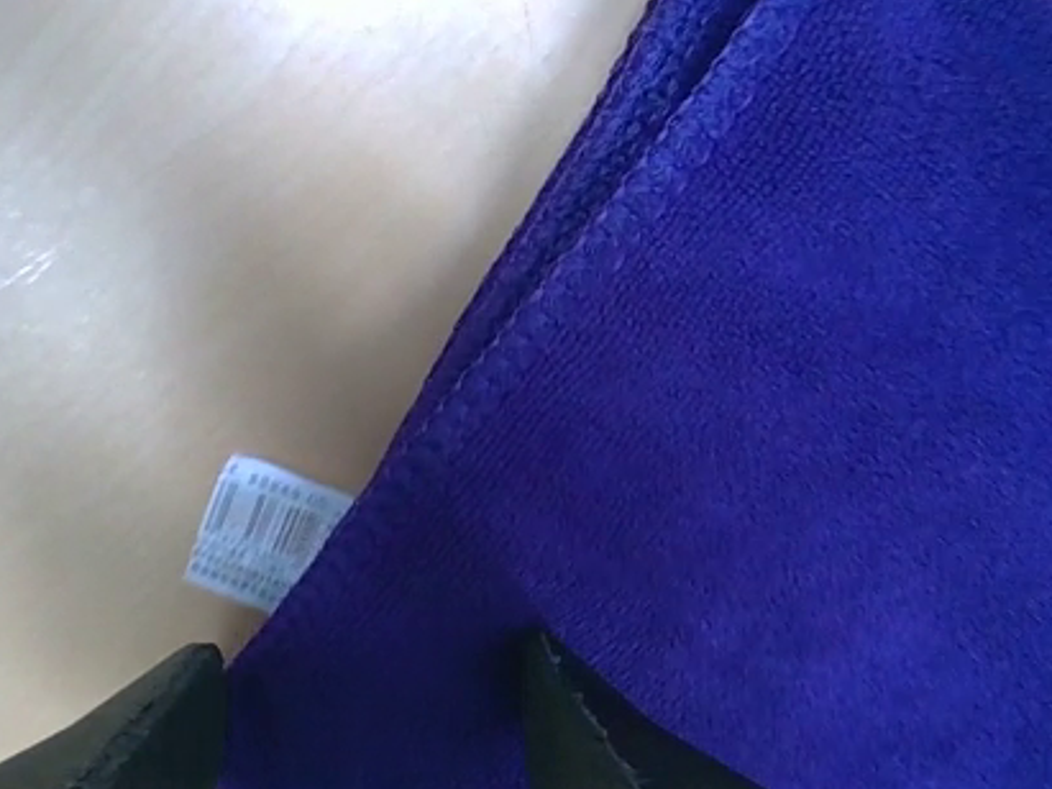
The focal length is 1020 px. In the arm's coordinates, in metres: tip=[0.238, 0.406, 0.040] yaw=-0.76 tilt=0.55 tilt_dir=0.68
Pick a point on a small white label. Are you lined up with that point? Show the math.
Small white label: at (267, 523)
Going straight down, the gripper lands at: (371, 657)
Error right in the image ~ -0.014 m
Error up in the image ~ 0.018 m
Image right, in the arm's axes = (cos(yaw), sin(yaw)) = (cos(-0.76), sin(-0.76)) = (0.725, -0.689)
Image up, in the arm's axes = (-sin(yaw), cos(yaw)) = (0.689, 0.725)
Move = error right * image right + error up * image up = -0.014 * (0.725, -0.689) + 0.018 * (0.689, 0.725) = (0.002, 0.023) m
Goal = tip + move = (0.238, 0.406) + (0.002, 0.023) = (0.240, 0.429) m
Distance to move = sqrt(0.002**2 + 0.023**2) = 0.023 m
Lined up (within 0.02 m)? 0.023 >= 0.02, so no
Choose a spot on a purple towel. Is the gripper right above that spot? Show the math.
Purple towel: at (820, 411)
Going straight down, the gripper lands at: (371, 657)
Error right in the image ~ 0.063 m
Error up in the image ~ 0.037 m
Image right, in the arm's axes = (cos(yaw), sin(yaw)) = (cos(-0.76), sin(-0.76)) = (0.725, -0.689)
Image up, in the arm's axes = (-sin(yaw), cos(yaw)) = (0.689, 0.725)
Move = error right * image right + error up * image up = 0.063 * (0.725, -0.689) + 0.037 * (0.689, 0.725) = (0.071, -0.017) m
Goal = tip + move = (0.238, 0.406) + (0.071, -0.017) = (0.309, 0.389) m
Distance to move = sqrt(0.071**2 + (-0.017)**2) = 0.073 m
Lined up (within 0.02 m)? 0.073 >= 0.02, so no
